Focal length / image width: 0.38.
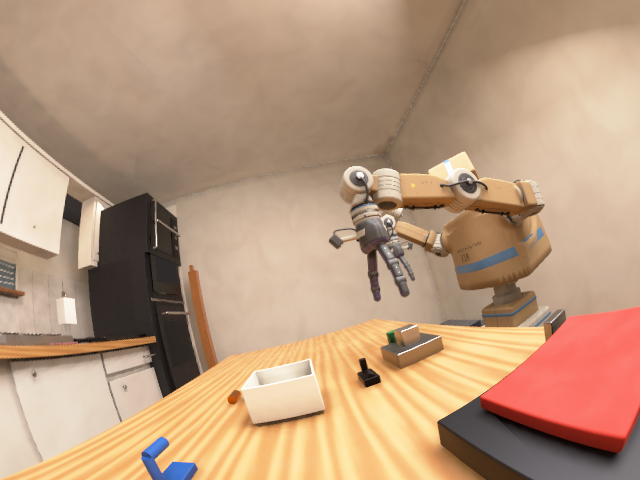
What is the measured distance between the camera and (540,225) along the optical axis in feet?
1.981

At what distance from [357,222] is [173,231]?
7.807 feet

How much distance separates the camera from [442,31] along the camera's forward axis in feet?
4.584

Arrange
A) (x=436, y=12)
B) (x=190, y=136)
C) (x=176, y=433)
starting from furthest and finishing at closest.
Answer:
1. (x=190, y=136)
2. (x=436, y=12)
3. (x=176, y=433)

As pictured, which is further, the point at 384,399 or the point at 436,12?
the point at 436,12

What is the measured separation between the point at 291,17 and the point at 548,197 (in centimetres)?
219.9

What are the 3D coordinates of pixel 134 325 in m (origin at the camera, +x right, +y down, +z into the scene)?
(-1.578, 0.727, 1.547)

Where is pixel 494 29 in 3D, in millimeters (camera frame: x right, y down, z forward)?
(1314, -1585, 974)

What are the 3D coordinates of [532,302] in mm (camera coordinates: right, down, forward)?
(810, 238, 650)

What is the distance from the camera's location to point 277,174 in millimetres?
3194

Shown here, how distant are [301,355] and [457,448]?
0.641 meters

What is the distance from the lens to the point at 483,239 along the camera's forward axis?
28.41 inches

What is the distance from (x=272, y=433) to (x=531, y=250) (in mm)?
842

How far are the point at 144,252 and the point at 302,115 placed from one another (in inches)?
79.29

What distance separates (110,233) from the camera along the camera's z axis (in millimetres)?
1734

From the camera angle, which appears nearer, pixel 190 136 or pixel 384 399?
pixel 384 399

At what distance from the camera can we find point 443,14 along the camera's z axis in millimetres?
1211

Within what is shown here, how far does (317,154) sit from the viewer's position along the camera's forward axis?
304.3cm

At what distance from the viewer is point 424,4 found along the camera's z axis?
113.2cm

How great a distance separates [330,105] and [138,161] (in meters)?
2.148

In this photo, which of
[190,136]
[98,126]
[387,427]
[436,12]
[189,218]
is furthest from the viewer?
[189,218]

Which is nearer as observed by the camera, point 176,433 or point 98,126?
point 176,433

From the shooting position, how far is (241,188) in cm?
309.5
